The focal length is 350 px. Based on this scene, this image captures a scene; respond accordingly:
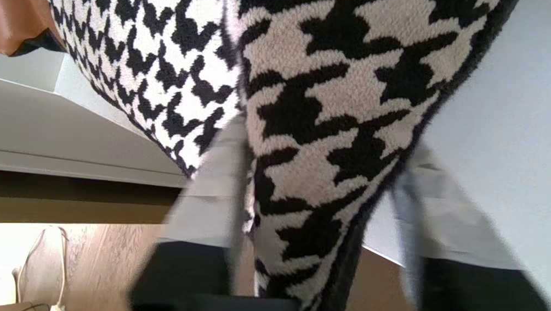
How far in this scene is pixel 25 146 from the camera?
445 mm

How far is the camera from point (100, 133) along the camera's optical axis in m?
0.508

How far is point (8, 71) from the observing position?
15.78 inches

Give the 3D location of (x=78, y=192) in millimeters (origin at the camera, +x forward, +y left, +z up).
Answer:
(644, 356, -65)

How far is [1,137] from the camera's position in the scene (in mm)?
424

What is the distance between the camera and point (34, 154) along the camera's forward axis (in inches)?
17.94

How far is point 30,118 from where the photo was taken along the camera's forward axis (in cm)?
43.8

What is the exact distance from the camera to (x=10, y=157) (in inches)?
17.25

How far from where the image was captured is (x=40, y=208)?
0.592 meters

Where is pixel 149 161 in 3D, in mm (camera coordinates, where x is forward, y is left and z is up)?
(587, 208, -8)

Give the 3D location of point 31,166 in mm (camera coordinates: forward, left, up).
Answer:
(459, 315, -14)

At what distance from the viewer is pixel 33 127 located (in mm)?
444
